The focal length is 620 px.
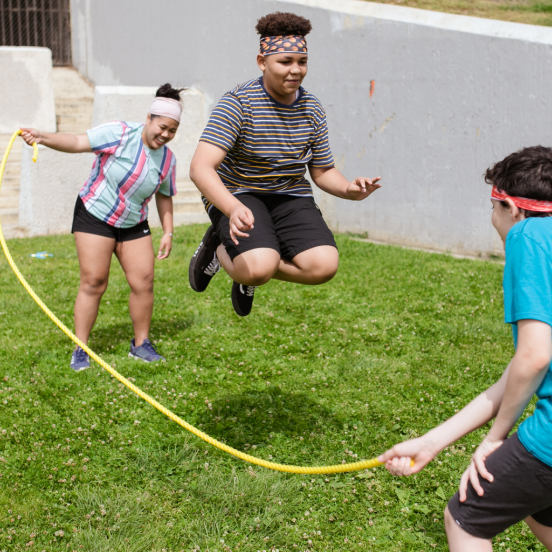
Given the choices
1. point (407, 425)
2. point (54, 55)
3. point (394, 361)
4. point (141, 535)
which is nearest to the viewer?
point (141, 535)

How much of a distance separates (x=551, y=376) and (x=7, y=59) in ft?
42.9

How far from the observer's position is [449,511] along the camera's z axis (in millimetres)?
2389

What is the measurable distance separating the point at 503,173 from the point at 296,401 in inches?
118

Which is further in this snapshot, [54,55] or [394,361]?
[54,55]

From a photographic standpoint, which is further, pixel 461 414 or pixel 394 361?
pixel 394 361

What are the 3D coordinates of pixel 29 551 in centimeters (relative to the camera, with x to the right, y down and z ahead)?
(-132, 147, 332)

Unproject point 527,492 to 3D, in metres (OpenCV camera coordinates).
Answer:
(0.89, 0.76, 2.20)

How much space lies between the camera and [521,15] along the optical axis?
37.2 feet

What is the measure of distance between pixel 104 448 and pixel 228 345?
6.36 ft

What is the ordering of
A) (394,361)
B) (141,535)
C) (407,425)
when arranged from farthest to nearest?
1. (394,361)
2. (407,425)
3. (141,535)

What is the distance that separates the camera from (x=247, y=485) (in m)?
3.91

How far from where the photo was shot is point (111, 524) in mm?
3564

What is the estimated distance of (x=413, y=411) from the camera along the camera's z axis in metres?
4.80

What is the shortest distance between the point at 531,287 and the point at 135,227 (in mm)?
4122

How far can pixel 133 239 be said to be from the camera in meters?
5.59

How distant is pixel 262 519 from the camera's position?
365cm

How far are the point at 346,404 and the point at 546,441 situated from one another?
2.78 m

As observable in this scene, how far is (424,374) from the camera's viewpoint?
5438mm

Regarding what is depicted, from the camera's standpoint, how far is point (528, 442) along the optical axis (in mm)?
2207

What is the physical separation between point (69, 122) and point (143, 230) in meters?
9.33

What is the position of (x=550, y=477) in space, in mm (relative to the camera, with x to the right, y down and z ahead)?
(956, 704, 2172)

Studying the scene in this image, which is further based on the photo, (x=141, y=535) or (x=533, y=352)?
(x=141, y=535)
